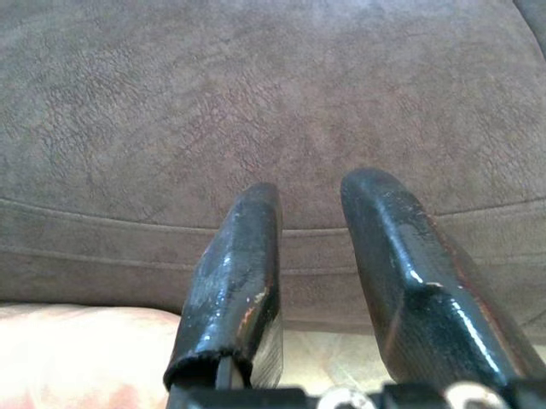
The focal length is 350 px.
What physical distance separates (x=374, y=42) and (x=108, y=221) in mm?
217

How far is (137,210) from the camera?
21.9cm

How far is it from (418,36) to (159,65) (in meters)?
0.183

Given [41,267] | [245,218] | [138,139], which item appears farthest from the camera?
[41,267]

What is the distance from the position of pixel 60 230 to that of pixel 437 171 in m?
0.247

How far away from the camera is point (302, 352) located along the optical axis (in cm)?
54.0

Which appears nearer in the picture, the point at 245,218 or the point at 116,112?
the point at 245,218

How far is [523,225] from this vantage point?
8.85 inches

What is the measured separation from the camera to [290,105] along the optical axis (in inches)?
8.64

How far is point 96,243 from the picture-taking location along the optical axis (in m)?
0.231

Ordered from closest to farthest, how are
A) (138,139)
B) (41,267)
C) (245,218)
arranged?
1. (245,218)
2. (138,139)
3. (41,267)

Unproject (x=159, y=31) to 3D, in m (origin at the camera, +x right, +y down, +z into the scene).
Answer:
(-0.079, -0.115, 0.240)

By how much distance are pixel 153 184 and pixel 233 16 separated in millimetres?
134

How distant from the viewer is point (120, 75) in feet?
0.738

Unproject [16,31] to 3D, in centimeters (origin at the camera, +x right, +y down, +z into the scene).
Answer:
(-18.0, -11.6, 24.4)

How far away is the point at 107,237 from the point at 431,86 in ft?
0.783

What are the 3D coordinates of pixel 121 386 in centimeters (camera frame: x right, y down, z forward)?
(-10.0, 12.7, 22.8)

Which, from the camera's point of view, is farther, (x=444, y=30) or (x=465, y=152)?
(x=444, y=30)

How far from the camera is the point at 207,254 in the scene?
65mm

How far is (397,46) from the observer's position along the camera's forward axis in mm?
241

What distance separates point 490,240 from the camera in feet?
0.748

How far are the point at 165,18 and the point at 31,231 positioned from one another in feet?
0.566

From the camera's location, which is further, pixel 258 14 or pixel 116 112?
pixel 258 14
